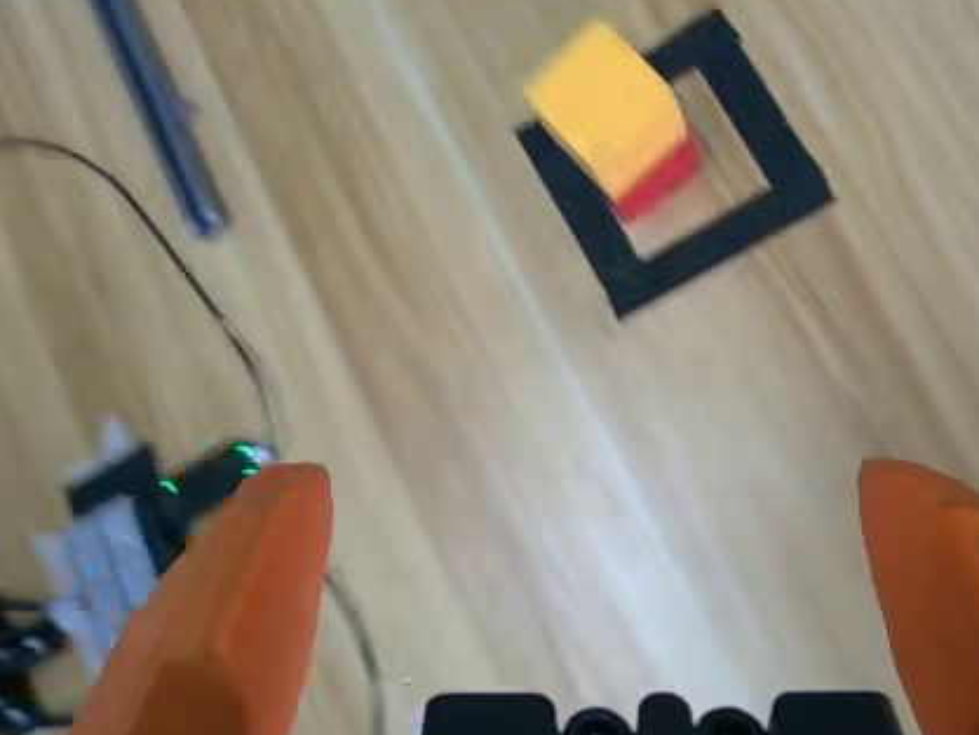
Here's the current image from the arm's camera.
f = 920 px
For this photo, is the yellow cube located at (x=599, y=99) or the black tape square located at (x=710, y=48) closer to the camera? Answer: the yellow cube
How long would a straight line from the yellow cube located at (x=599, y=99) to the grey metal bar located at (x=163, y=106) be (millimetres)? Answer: 245 millimetres
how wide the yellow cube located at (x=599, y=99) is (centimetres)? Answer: 5.4 centimetres
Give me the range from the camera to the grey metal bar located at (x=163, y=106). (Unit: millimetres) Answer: 445 millimetres
